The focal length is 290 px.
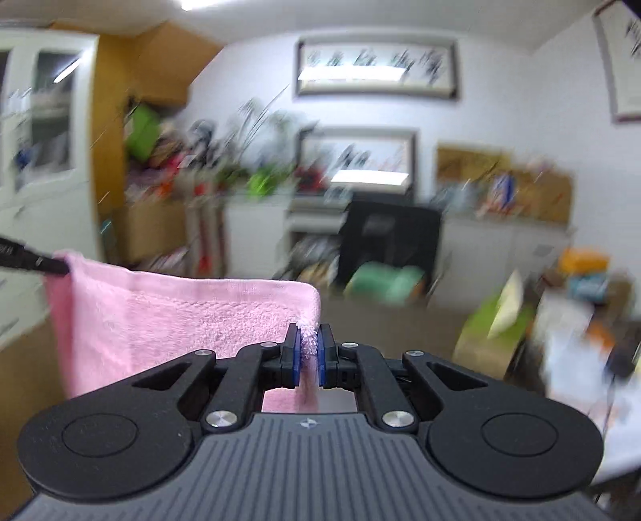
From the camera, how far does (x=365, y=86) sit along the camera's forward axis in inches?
73.35

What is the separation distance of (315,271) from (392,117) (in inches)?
48.24

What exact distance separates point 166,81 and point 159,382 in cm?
267.2

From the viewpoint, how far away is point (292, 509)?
0.035 metres

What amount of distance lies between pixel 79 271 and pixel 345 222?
1.167 metres

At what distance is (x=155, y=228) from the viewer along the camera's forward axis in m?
1.705

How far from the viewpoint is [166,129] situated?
2.140 meters

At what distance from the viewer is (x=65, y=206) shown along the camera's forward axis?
1.021 metres

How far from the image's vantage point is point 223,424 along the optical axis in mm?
54

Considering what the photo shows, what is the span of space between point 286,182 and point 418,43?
1460mm

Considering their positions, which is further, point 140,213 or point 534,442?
point 140,213

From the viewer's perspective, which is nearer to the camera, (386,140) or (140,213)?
(140,213)

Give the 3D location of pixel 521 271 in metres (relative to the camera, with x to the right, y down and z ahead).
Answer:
(1.173, 0.044, 1.379)

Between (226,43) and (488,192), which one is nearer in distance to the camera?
(488,192)

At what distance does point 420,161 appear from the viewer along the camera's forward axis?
1.911 metres

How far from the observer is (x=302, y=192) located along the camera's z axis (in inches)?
75.63

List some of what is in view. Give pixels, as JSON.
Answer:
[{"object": "pink towel", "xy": [180, 317]}]

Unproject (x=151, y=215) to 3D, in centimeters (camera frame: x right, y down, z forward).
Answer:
(-101.2, -30.0, 166.0)
